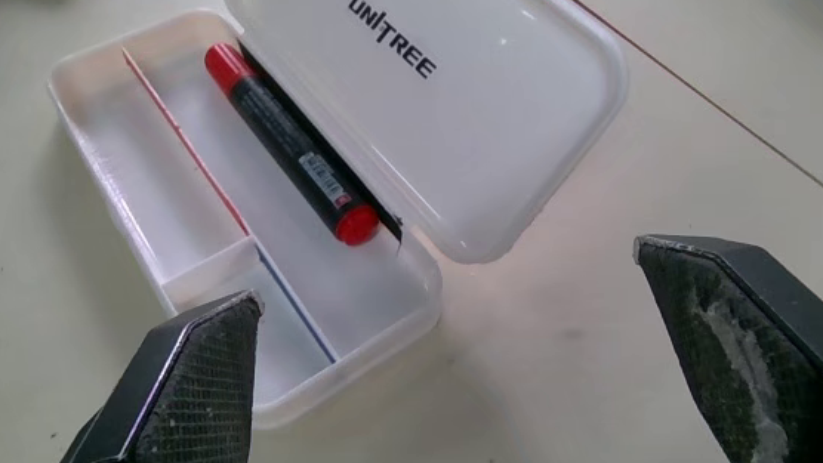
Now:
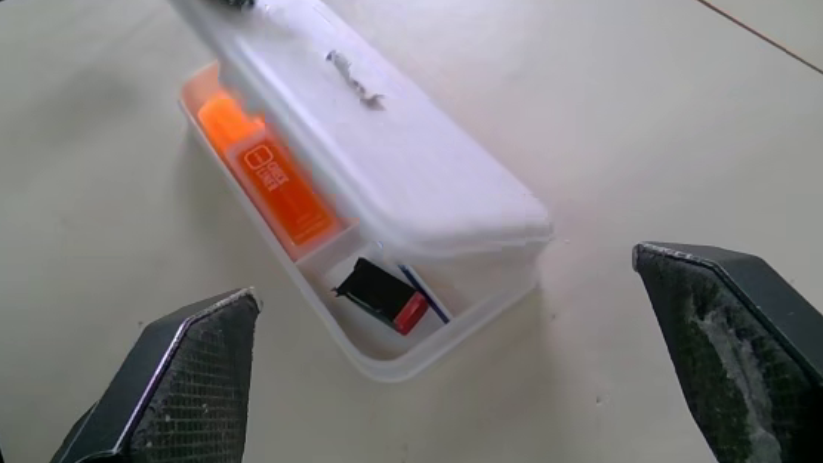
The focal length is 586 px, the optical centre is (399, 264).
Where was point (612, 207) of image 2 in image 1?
[520, 235]
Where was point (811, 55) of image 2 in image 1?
[717, 93]
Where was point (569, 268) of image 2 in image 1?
[473, 299]
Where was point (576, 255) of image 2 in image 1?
[481, 285]
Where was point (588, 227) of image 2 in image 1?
[495, 255]
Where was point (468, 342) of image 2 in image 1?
[360, 378]
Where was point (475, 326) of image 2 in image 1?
[369, 360]
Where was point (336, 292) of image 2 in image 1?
hidden
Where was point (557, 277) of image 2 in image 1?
[460, 308]
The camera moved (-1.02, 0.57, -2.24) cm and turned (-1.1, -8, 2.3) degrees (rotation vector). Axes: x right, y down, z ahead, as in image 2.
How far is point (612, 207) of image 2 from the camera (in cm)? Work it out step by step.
Same point in image 1: (520, 235)
Lens distortion: small
Without the rotation = (520, 235) rotated by (1.1, 8, -2.3) degrees = (607, 216)
Disparity in y = 216 − 207 = 9 px, too small to triangulate
Depth by eye ≈ 24.9 cm
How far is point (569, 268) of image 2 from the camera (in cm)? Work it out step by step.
Same point in image 1: (473, 299)
Lens distortion: small
Without the rotation = (473, 299) rotated by (1.1, 8, -2.3) degrees = (559, 284)
Disparity in y = 284 − 268 = 16 px
Pixels from centre = 284 − 264 = 20 px
Depth = (focal length × move down − pixels from centre × move ahead) ÷ disparity = (586 × 0.57 − 20 × (-2.24)) ÷ 16 = (334.02 − (-44.8)) ÷ 16 = 378.82 ÷ 16 = 23.7 cm
